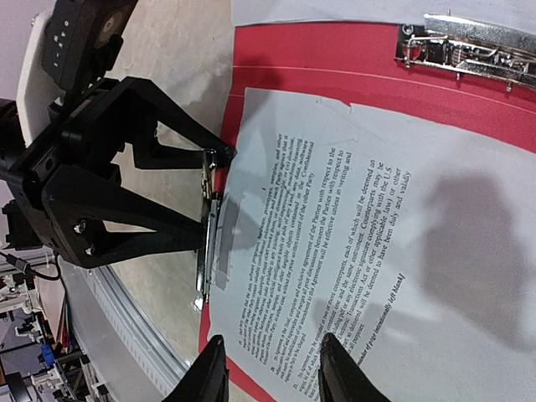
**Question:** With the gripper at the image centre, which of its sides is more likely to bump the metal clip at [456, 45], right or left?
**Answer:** right

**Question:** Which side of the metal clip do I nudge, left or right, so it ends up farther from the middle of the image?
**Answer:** left

